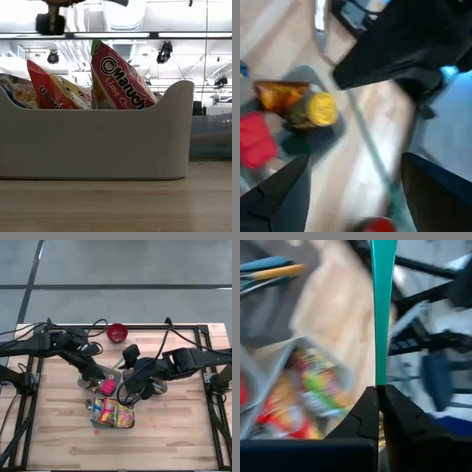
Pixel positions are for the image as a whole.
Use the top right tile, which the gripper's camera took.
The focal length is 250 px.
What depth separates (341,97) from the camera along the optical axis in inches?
21.63

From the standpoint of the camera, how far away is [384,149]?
61.8cm

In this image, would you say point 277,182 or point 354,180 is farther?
point 354,180

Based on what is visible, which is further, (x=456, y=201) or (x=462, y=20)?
(x=462, y=20)

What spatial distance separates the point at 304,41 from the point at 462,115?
2738 mm

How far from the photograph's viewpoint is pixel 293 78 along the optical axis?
471mm

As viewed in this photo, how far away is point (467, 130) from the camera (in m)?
2.96

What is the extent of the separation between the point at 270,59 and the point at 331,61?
143mm

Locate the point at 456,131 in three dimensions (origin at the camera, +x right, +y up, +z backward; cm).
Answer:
(105.0, -16.8, -276.8)

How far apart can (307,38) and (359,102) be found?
178mm

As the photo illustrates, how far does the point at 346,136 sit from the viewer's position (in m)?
0.54

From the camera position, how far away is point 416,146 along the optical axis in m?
0.69

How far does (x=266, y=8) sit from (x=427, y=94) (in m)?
0.36

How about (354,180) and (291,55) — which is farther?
(354,180)

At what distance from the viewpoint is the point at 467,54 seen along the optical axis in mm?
187

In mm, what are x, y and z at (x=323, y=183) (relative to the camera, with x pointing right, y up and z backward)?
(-61, -128, -477)

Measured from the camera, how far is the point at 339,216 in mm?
490
